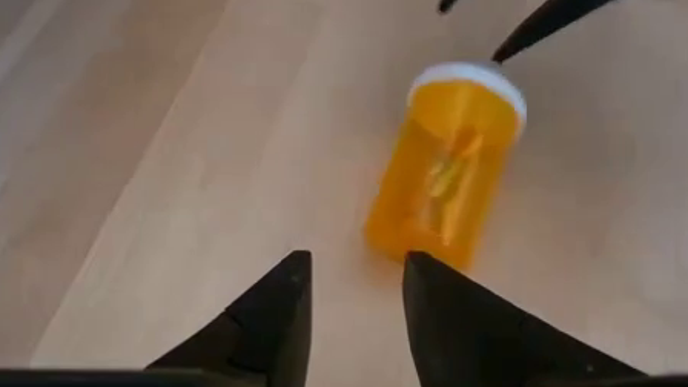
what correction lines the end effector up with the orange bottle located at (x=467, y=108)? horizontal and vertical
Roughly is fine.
Right 49 millimetres, then up 23 millimetres.
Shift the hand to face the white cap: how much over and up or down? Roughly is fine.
Right 54 millimetres, then up 35 millimetres.
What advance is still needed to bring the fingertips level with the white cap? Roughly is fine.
Approximately 94 millimetres.
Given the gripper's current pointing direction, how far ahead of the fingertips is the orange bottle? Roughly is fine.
Approximately 90 millimetres.
